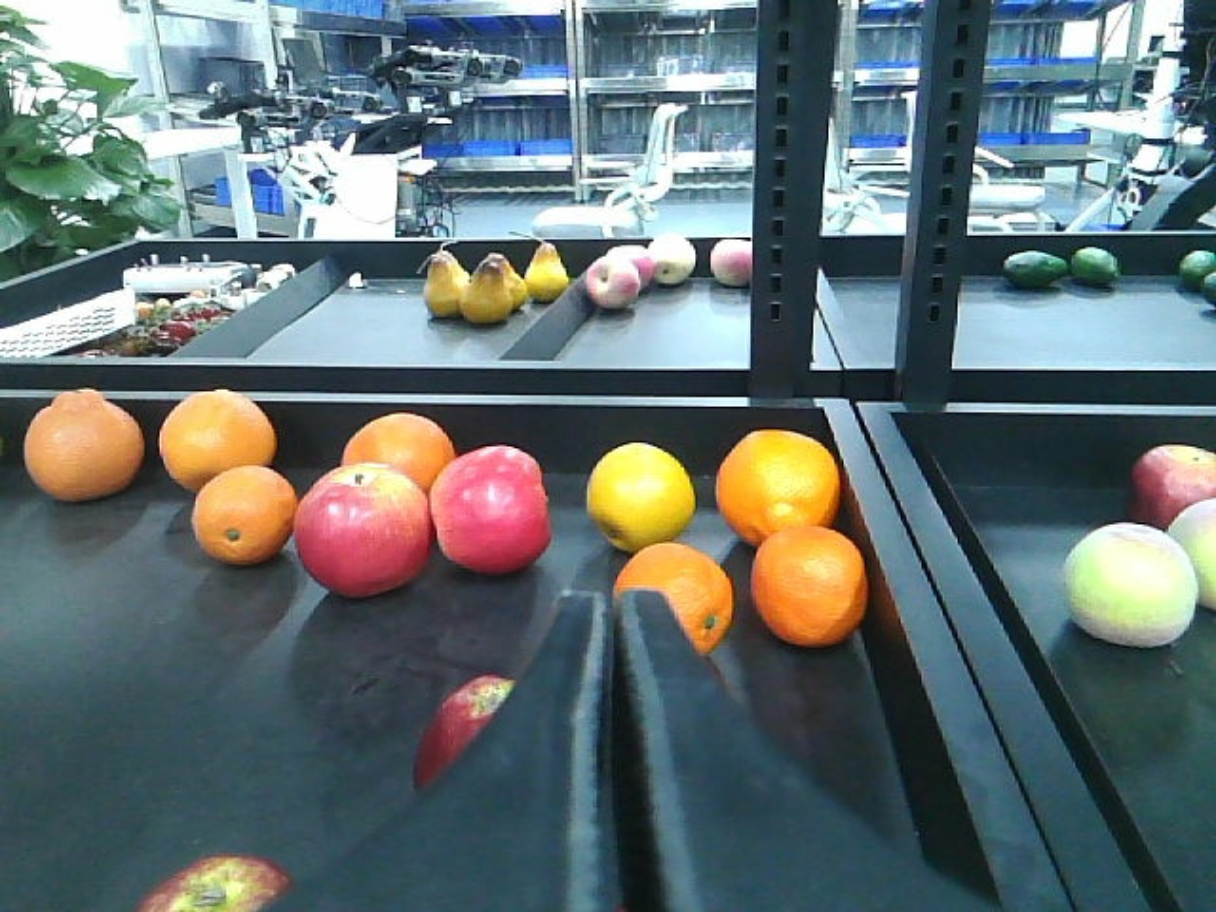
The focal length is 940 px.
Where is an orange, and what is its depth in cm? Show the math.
Location: (698, 589)
Edges: (633, 555), (730, 622)
Size in the image = √((730 − 633)² + (622 − 555)²) = 118 px
True size ≈ 7.2 cm
Distance = focal length × true size ÷ size in the image = 940 × 7.2 ÷ 118 = 57.4 cm
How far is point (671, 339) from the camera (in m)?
1.250
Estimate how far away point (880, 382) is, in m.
0.898
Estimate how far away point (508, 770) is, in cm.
7.7
